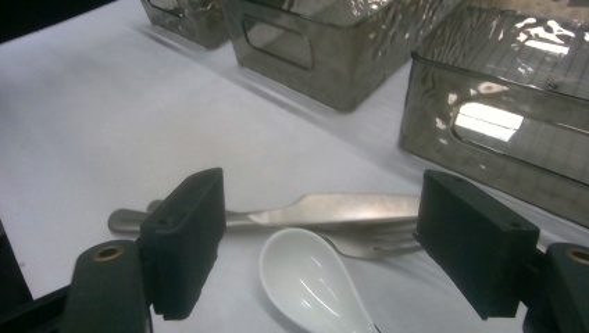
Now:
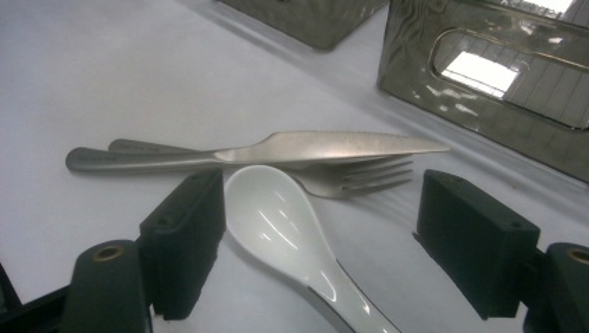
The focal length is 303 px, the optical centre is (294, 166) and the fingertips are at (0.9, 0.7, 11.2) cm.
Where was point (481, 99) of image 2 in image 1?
[500, 159]
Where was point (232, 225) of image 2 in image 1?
[270, 290]
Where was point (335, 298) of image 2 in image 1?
out of view
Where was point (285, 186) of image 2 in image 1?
[319, 249]
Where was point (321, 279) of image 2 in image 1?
out of view
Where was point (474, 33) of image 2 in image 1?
[490, 104]
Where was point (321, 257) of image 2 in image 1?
[359, 321]
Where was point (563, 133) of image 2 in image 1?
[587, 192]
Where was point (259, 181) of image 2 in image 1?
[294, 244]
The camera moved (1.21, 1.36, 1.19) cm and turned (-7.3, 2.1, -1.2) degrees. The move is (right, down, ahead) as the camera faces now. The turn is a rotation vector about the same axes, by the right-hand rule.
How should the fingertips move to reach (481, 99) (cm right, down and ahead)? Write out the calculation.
Same point in image 1: (500, 159)
Lens distortion: small
Corrected for the turn = (500, 159) rotated by (7.3, -2.1, 1.2) degrees = (487, 125)
Shift in y = 125 - 99 = 26 px
Pixels from centre = 125 - 166 = -41 px
Depth = (focal length * move down - pixels from centre * move ahead) / shift = (303 * 1.36 - (-41) * 1.19) / 26 = (412.08 - (-48.79)) / 26 = 460.87 / 26 = 17.7 cm
Right of the camera = (x - centre x) * depth / focal length = (481 - 294) * 17.7 / 303 = 10.9 cm
Down from the camera = (y - centre y) * depth / focal length = (99 - 166) * 17.7 / 303 = -3.9 cm
From the fingertips = (right, down, depth) - fingertips = (10.9, -3.9, 17.7) - (0.9, 0.7, 11.2) = (10.0, -4.6, 6.5) cm
Would closing now pinch that exact spot? no
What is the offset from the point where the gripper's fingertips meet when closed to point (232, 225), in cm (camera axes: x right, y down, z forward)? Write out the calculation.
Same point in image 1: (270, 290)
Lens distortion: small
Corrected for the turn = (270, 290) rotated by (7.3, -2.1, 1.2) degrees = (258, 247)
Shift in x = 258 - 232 = 26 px
Pixels from centre = 258 - 294 = -36 px
Depth = (focal length * move right - pixels from centre * move ahead) / shift = (303 * 1.21 - (-36) * 1.19) / 26 = (366.63 - (-42.84)) / 26 = 409.47 / 26 = 15.7 cm
Right of the camera = (x - centre x) * depth / focal length = (232 - 294) * 15.7 / 303 = -3.2 cm
Down from the camera = (y - centre y) * depth / focal length = (225 - 166) * 15.7 / 303 = 3.1 cm
From the fingertips = (right, down, depth) - fingertips = (-3.2, 3.1, 15.7) - (0.9, 0.7, 11.2) = (-4.1, 2.4, 4.5) cm
Would closing now pinch that exact spot? no
